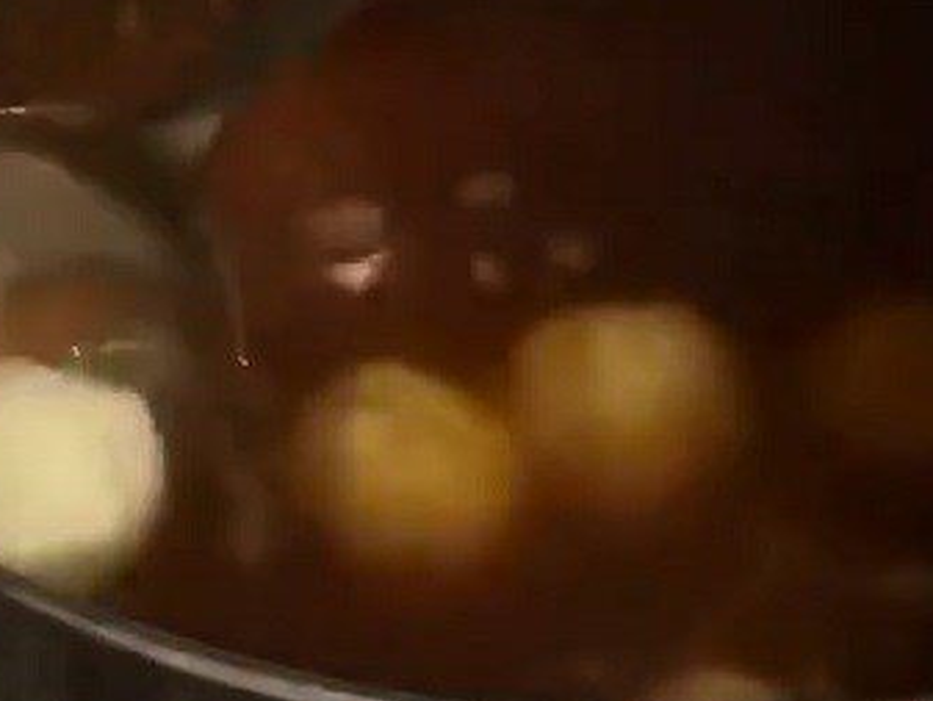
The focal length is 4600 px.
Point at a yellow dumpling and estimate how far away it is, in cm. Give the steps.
Pixel: (627, 405)
Endpoints: (513, 397), (748, 416)
Apparent size = sqrt((748 - 513)^2 + (416 - 397)^2) = 236 px
Physical size: about 3.0 cm
Depth = focal length * physical size / apparent size = 4600 * 3.0 / 236 = 58.5 cm
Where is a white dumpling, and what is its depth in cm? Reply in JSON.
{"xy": [40, 472], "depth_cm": 53.8}
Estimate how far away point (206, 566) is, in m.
0.55
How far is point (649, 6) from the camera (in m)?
0.64
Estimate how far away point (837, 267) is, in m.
0.61
